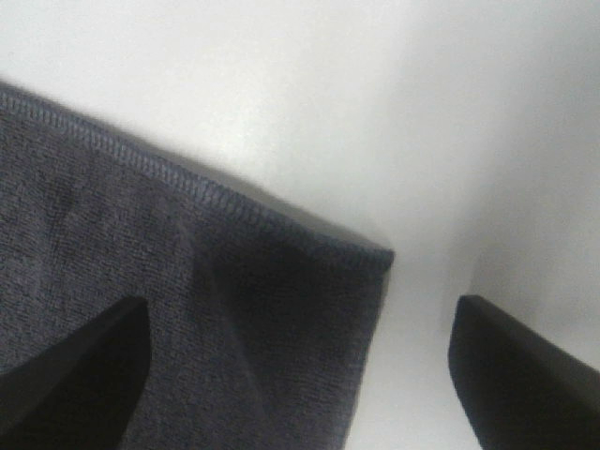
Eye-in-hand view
Query: If I'm looking through this camera, how far away is the spot at (562, 365) (centimetres)?
Result: 8.5 centimetres from the camera.
Query: Depth estimate for the spot at (63, 101), please. Give it in centimetres.
Result: Its depth is about 13.7 centimetres.
Query: Give me the depth of the spot at (142, 433). Give it in centimetres.
Result: 14.8 centimetres or so.
Query: What depth does the camera see the spot at (277, 80) at (centimetres)?
Result: It's 12.4 centimetres away.
Query: What is the depth value of the spot at (82, 348) (centimetres)?
Result: Around 8.9 centimetres.
Query: The spot at (82, 348) and the spot at (142, 433): distance (centimetres)?
Result: Just about 7.4 centimetres.
